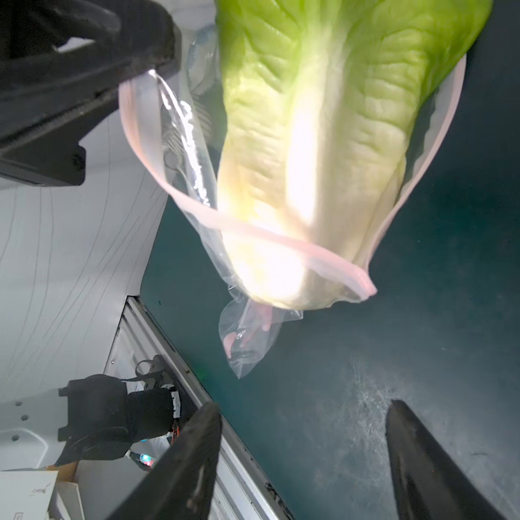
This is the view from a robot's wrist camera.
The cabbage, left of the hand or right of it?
Right
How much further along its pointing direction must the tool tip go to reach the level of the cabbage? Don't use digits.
Six centimetres
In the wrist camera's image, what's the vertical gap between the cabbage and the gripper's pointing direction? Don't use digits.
Up: ten centimetres
